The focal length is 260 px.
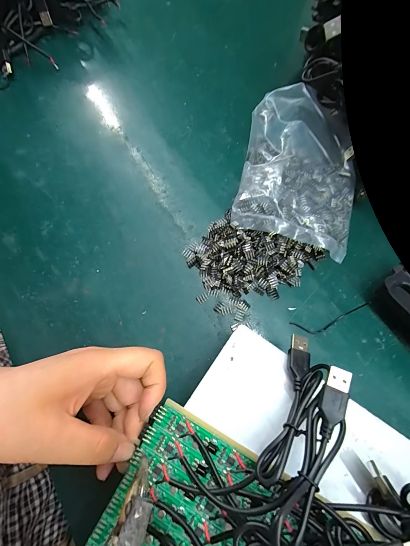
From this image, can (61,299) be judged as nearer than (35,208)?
Yes

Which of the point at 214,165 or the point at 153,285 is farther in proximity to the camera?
the point at 214,165

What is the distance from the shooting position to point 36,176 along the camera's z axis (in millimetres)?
271

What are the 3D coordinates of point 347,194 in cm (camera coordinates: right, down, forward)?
(14.6, -8.0, 26.7)

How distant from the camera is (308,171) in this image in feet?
0.886

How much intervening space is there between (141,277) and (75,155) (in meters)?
0.158

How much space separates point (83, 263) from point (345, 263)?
0.251 metres

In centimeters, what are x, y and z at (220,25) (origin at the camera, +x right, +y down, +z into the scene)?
(2.2, -35.8, 37.7)

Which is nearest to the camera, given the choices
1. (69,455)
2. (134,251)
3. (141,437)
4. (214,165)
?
(69,455)

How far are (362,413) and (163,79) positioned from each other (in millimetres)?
413

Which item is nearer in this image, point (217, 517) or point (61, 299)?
point (217, 517)

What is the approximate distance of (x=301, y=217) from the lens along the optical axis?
0.793 ft

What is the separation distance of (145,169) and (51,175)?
97 millimetres

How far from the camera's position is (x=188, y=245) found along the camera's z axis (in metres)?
0.254

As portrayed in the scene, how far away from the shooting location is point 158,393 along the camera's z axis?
0.167 metres

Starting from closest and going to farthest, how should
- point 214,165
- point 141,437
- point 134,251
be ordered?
point 141,437 < point 134,251 < point 214,165

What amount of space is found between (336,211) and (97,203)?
238mm

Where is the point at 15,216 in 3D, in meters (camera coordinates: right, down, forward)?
(-0.185, -0.056, 0.254)

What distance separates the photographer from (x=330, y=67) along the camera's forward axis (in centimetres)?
24.9

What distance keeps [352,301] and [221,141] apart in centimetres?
22.1

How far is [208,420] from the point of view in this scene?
177mm

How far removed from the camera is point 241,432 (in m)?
0.177

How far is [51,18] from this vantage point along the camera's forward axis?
1.098 ft
